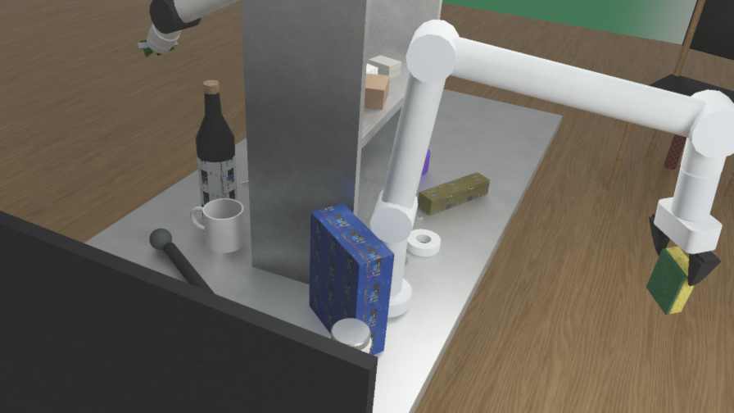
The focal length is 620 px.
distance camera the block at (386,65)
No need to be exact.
Close to 1.2 metres.
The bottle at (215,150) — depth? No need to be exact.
1.2 metres.
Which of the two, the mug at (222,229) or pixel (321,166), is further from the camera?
Farther: the mug at (222,229)
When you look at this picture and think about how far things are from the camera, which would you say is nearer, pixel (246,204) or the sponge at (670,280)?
The sponge at (670,280) sits closer.
